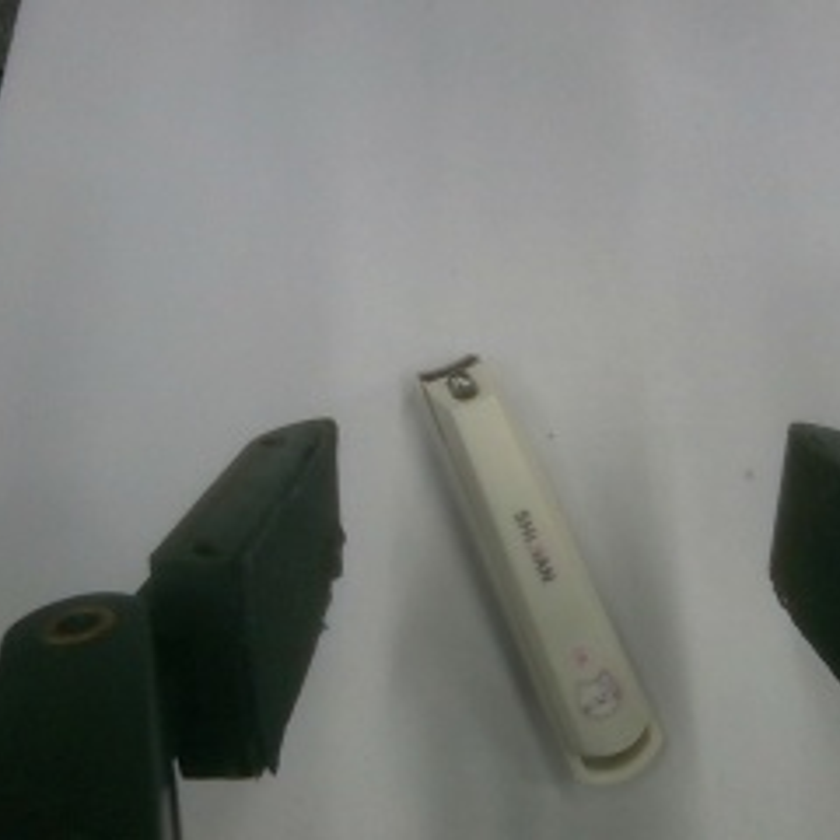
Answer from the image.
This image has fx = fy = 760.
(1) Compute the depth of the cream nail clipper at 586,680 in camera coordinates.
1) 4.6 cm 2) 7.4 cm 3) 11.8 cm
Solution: 3
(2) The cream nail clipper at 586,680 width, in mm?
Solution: 15 mm
